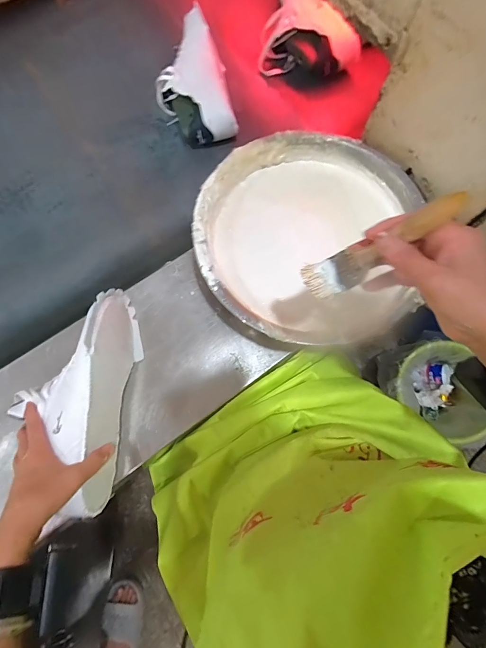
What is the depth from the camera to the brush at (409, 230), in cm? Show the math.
Opposite edges: (305, 286), (468, 201)
True size across the view ≈ 16.1 cm
Size in the image = √((468 - 305)² + (286 - 201)²) = 184 px
Focal length ≈ 330 px
Distance from the camera = focal length · true size / size in the image = 330 · 16.1 / 184 = 28.9 cm
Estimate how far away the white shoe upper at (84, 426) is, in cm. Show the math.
Opposite edges: (100, 293), (44, 534)
True size across the view ≈ 32.7 cm
Size in the image = √((100 - 44)² + (534 - 293)²) = 247 px
Distance from the camera = focal length · true size / size in the image = 330 · 32.7 / 247 = 43.7 cm
